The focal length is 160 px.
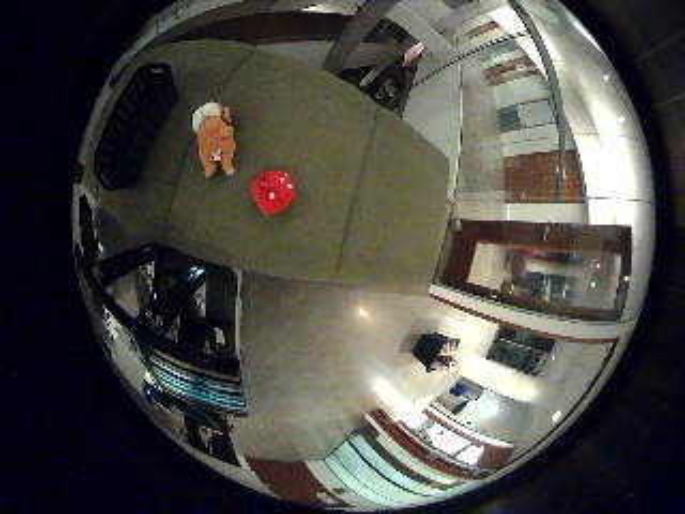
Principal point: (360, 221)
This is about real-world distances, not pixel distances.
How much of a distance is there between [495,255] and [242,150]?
1971 millimetres

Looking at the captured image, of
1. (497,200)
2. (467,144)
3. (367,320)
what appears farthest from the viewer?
(467,144)

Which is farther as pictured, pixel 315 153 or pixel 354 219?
pixel 354 219

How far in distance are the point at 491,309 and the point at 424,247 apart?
1.014 m

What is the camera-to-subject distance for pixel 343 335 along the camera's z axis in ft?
3.375

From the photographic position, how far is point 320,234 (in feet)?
1.621

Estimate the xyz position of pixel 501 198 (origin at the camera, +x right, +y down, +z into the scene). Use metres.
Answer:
(1.461, -0.204, 1.304)

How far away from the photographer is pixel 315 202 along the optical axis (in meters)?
0.482

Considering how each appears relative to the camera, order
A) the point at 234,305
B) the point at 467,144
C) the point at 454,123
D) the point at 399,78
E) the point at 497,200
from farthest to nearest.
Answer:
the point at 399,78, the point at 454,123, the point at 467,144, the point at 497,200, the point at 234,305

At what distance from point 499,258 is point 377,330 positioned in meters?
1.349

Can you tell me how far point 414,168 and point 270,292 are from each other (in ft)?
3.389

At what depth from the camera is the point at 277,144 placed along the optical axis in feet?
1.356

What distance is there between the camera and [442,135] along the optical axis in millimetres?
2270

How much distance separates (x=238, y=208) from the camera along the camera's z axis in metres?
0.370

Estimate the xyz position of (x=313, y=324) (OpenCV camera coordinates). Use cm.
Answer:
(-32.7, 72.1, 92.0)

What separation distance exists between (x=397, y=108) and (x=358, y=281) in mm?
4827

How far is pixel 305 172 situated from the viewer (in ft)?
1.512

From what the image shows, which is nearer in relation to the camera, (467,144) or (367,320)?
(367,320)

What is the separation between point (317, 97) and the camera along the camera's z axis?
1.524ft

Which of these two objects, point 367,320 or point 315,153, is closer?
point 315,153

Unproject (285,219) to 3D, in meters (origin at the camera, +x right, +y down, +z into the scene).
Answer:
(-0.224, 0.005, 0.439)

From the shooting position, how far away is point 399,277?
2.229 feet

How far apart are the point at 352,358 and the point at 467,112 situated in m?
3.515
